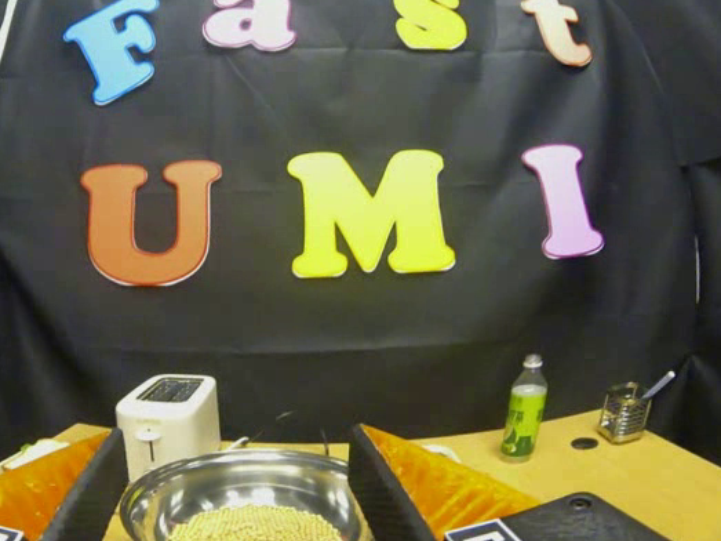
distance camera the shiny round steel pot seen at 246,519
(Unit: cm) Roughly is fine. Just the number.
39
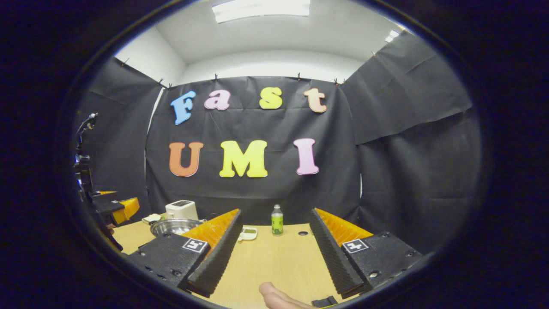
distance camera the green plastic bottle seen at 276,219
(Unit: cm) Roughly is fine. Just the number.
64
